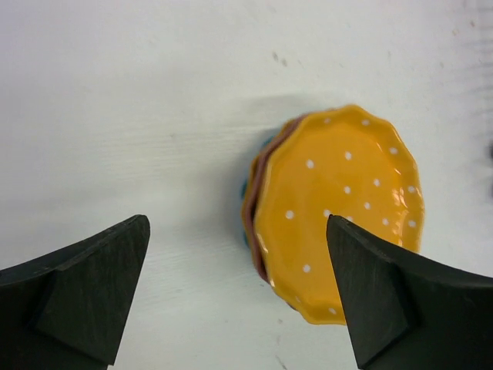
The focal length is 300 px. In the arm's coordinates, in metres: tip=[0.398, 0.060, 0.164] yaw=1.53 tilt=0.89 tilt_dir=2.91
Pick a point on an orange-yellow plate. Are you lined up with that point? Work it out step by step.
Orange-yellow plate: pixel (347, 165)
Going straight down, the gripper lands at: (205, 202)
Offset right in the image: about 0.122 m
Offset up in the image: about 0.036 m
Image right, in the arm's axes = (cos(yaw), sin(yaw)) = (cos(1.53), sin(1.53)) = (0.041, 0.999)
Image up, in the arm's axes = (-sin(yaw), cos(yaw)) = (-0.999, 0.041)
Move = offset right * image right + offset up * image up = 0.122 * (0.041, 0.999) + 0.036 * (-0.999, 0.041) = (-0.031, 0.123) m
Target = tip + move = (0.398, 0.060) + (-0.031, 0.123) = (0.367, 0.183) m
Distance to move = sqrt((-0.031)^2 + 0.123^2) = 0.127 m
Lined up (within 0.02 m)? 0.127 >= 0.02, so no
